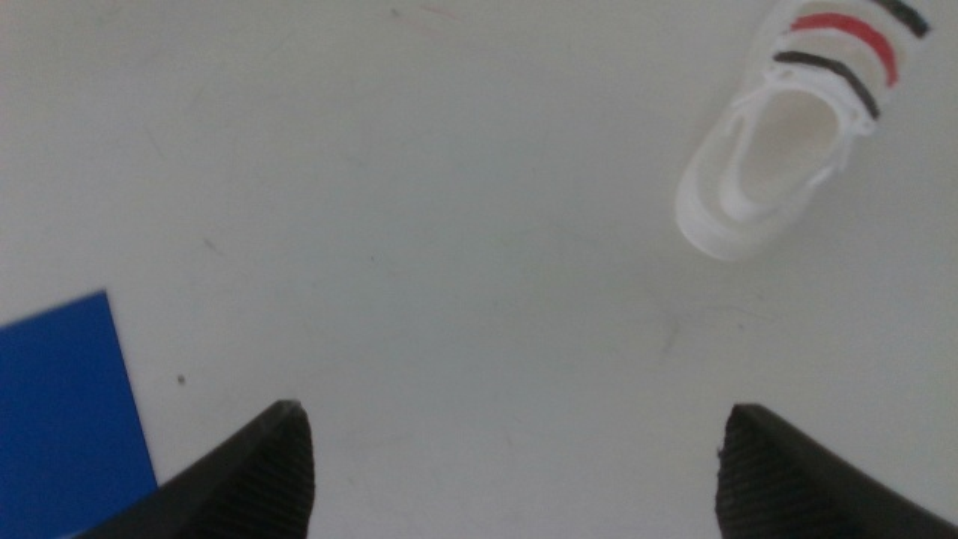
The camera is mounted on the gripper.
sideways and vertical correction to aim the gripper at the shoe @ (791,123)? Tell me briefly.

Go 0.097 m right and 0.040 m up.

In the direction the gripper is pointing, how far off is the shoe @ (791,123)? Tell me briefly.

Something like 0.130 m.

